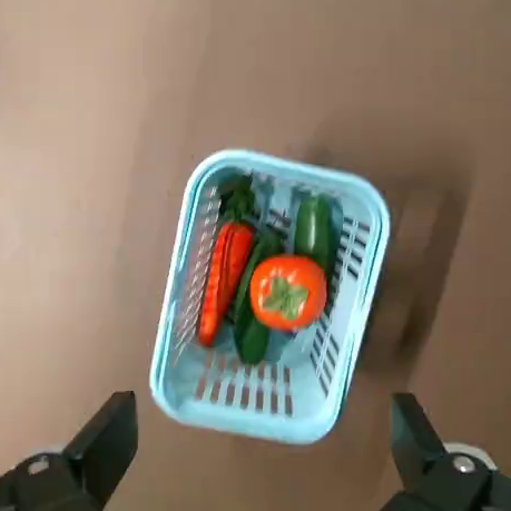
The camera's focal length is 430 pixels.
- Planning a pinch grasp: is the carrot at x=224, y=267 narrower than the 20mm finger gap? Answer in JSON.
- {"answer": false}
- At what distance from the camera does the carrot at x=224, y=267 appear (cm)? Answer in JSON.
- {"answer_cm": 52.7}
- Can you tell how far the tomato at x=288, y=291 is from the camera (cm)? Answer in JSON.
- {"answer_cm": 48.5}
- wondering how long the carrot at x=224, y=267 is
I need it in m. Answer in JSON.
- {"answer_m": 0.162}
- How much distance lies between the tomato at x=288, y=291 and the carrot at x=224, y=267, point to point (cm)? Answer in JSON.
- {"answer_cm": 9.3}
